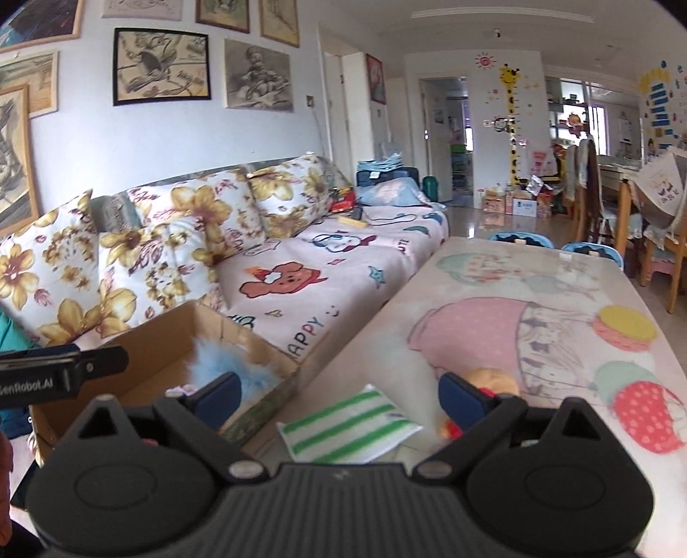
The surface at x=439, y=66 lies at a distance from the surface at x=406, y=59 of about 1.4 ft.
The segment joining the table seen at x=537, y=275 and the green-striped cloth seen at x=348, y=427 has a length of 1.9 ft.
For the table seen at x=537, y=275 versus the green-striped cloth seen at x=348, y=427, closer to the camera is the green-striped cloth.
